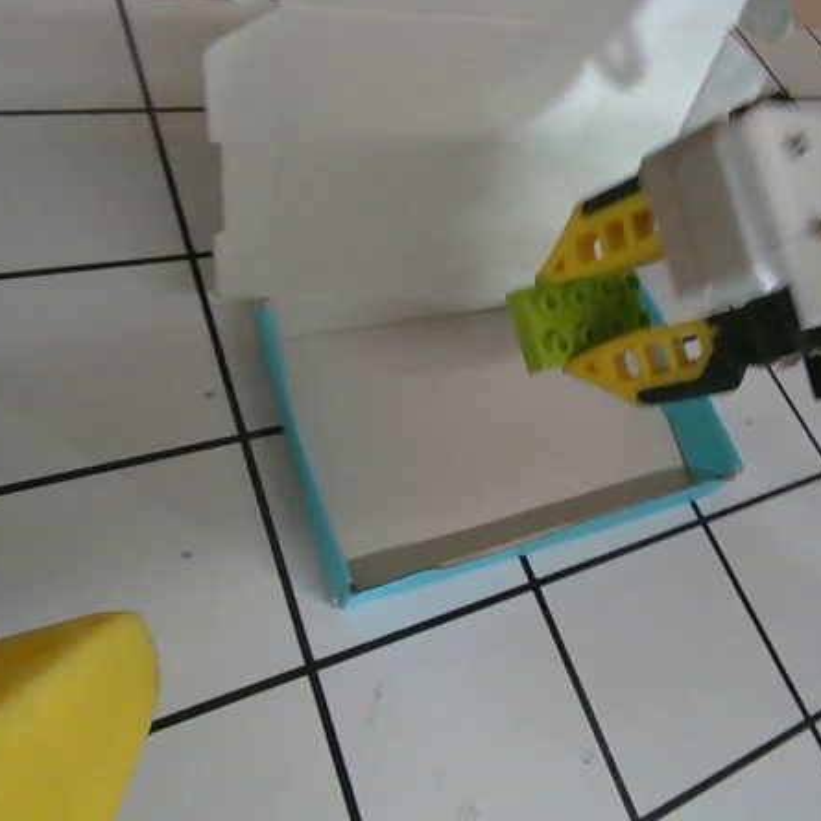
est. length of the lime-green studded block at 561,318 (millimetres)	49
breadth of the lime-green studded block at 561,318 (millimetres)	26
estimated 3D distance, the lime-green studded block at 561,318 to the box at 421,109 (millimetres)	95
lens-to-box at 421,109 distance (millimetres)	275
